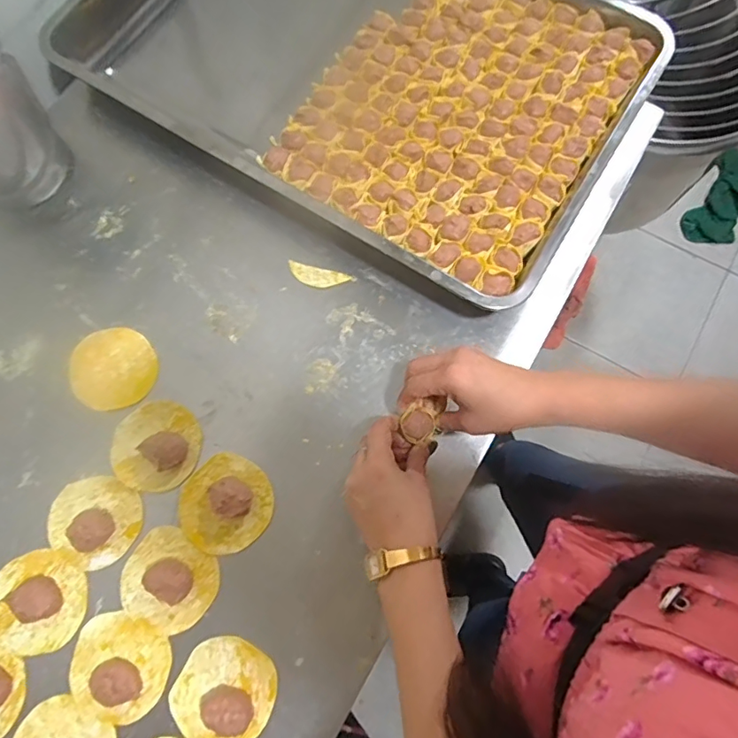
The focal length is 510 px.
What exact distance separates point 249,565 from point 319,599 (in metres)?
0.066

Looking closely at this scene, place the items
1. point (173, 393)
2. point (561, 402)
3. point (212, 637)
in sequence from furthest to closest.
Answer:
point (173, 393) → point (212, 637) → point (561, 402)

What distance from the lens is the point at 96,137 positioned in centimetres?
57.5

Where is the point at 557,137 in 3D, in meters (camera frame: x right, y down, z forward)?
(0.194, -0.238, 0.523)

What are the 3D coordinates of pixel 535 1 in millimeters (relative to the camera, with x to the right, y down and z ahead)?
(186, -409, 566)

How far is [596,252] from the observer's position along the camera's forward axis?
1359 mm

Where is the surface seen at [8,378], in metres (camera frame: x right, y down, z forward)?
(-0.345, 0.009, 0.487)

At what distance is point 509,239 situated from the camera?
49.7cm

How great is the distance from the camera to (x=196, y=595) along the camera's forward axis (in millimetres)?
439

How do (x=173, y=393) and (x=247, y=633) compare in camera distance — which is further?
(x=173, y=393)

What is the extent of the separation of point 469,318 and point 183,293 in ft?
0.945

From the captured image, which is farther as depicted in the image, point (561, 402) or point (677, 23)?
point (677, 23)

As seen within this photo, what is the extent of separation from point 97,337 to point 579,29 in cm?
60.1

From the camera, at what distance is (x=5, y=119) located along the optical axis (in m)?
0.488

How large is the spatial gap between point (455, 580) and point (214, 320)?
84.6 centimetres

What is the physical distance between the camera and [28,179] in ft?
1.699

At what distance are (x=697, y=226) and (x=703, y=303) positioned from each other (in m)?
0.215

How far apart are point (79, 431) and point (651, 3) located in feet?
2.809

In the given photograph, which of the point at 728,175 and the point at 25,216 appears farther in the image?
the point at 728,175

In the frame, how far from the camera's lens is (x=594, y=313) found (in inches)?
52.29

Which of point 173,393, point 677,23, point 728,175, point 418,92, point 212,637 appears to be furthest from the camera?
point 728,175

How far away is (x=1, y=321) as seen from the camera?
504 millimetres

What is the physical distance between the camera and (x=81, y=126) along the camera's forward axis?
1.910 feet
